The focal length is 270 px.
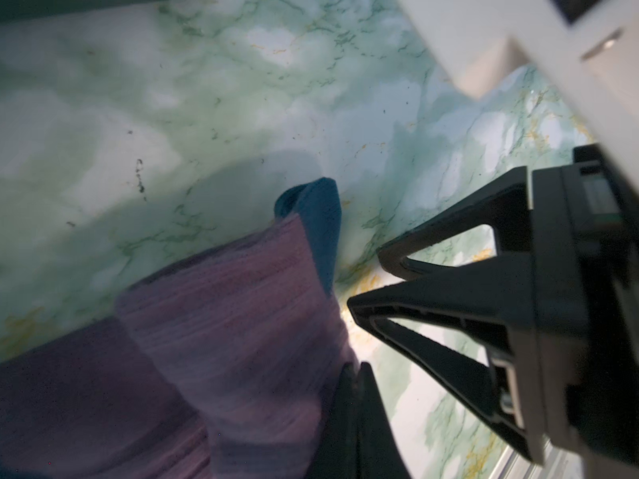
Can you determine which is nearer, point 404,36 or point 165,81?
point 165,81

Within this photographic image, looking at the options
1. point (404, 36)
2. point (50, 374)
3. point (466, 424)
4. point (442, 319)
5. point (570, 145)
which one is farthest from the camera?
point (570, 145)

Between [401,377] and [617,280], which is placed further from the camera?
[401,377]

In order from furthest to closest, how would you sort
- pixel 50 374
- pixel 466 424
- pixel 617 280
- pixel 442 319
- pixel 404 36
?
1. pixel 466 424
2. pixel 404 36
3. pixel 50 374
4. pixel 442 319
5. pixel 617 280

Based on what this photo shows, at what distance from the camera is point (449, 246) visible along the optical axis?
0.169 m

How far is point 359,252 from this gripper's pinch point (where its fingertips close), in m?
0.064

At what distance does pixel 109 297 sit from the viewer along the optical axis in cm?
11.3

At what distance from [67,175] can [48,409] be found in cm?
7.0

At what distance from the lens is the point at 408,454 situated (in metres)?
0.168

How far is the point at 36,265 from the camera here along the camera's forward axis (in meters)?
0.106

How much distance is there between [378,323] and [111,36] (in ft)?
0.480

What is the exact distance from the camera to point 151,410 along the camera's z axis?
0.109 meters

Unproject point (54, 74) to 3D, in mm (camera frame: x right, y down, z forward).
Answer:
(-90, -53, 102)

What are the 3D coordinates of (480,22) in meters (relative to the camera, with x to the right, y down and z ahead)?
(0.031, -0.039, 0.046)

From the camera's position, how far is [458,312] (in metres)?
0.069

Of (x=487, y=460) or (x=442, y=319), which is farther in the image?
(x=487, y=460)

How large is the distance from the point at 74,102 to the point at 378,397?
0.449 ft

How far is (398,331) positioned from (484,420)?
0.039 m

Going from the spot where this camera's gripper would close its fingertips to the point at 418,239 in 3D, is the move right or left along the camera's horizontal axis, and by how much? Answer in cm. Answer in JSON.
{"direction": "right", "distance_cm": 3.5}

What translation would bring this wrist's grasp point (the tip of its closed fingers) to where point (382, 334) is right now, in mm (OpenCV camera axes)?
(16, -7, 19)

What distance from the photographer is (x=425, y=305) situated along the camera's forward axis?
0.080 metres

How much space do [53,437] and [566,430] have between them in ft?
0.485

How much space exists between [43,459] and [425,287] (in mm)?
128

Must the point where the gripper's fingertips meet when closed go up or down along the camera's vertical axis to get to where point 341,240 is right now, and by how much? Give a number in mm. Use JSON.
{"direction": "up", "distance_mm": 45}

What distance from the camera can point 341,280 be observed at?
5.67 inches

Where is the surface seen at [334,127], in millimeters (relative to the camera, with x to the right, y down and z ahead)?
(9, -55, 137)

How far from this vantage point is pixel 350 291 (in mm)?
146
